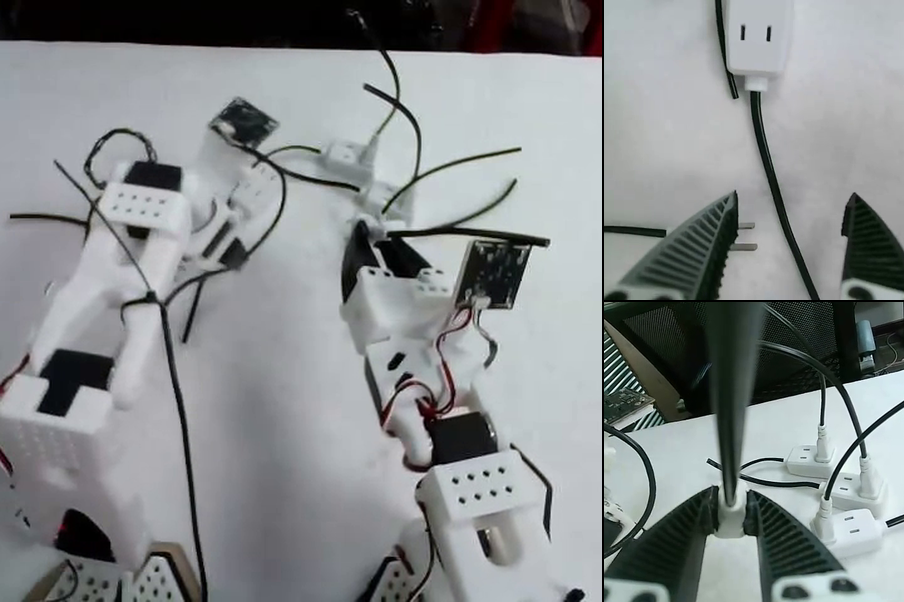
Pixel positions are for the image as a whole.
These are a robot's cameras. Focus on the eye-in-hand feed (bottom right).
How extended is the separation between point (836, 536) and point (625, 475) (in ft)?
1.070

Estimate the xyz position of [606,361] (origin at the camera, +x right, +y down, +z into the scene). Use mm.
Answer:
(-549, -337, 1103)

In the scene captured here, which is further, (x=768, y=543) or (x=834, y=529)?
(x=834, y=529)

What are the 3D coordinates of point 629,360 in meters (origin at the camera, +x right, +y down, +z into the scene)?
(-0.494, -0.363, 1.172)

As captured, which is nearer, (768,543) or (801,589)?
(801,589)

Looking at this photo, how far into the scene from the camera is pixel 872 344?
732 millimetres

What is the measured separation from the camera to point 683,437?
463mm

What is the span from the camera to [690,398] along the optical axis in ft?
2.940

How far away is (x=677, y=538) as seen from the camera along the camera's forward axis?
96 millimetres

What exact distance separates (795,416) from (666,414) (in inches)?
40.45

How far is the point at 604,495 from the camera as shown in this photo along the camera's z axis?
0.625 feet

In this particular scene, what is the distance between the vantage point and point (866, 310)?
1930 millimetres

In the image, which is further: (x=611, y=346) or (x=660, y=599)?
(x=611, y=346)

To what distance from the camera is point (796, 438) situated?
0.368m

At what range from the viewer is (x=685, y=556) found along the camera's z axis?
89mm

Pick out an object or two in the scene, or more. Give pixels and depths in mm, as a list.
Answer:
- white plug [731,517]: 122 mm

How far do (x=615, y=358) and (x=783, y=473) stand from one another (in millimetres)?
1064

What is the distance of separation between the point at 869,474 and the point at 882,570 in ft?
0.235
